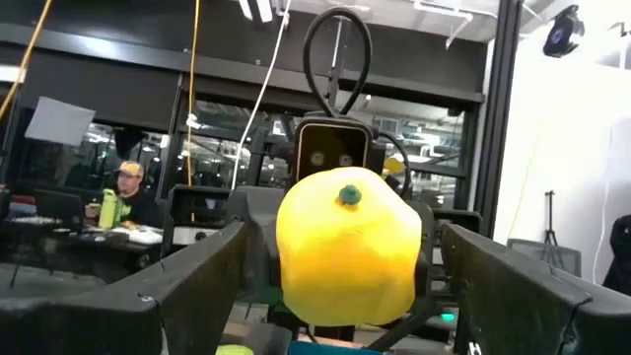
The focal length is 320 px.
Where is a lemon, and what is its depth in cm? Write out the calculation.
Location: (349, 226)
Endpoints: (346, 168), (353, 323)
Size in pixels = √((353 − 346)² + (323 − 168)²) = 155 px
Real size ≈ 4.6 cm
Depth = focal length × real size / size in pixels = 320 × 4.6 / 155 = 9.5 cm
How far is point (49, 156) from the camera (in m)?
3.215
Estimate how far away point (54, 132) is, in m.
2.910
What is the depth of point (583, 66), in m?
3.091
